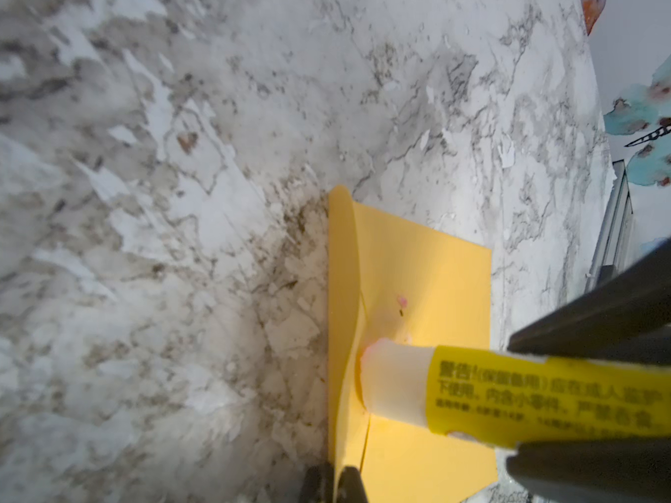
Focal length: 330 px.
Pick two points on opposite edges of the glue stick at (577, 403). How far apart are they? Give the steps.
True size ~ 1.5 cm
Edge pixels: (574, 439), (582, 359)
Size in the image = sqrt((582 - 574)**2 + (439 - 359)**2) = 80 px
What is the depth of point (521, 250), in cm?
21.1
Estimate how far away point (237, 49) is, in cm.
8.9
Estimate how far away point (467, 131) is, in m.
0.172
